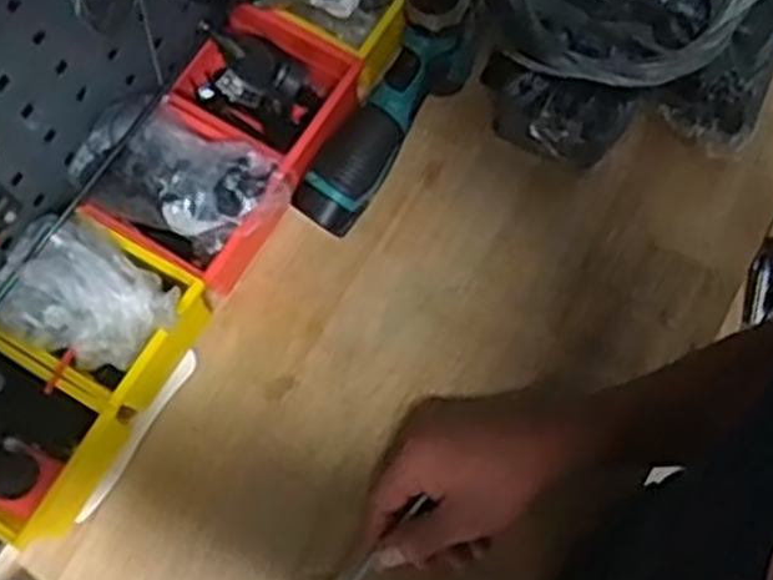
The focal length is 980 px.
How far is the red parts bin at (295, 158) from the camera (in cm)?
78.3
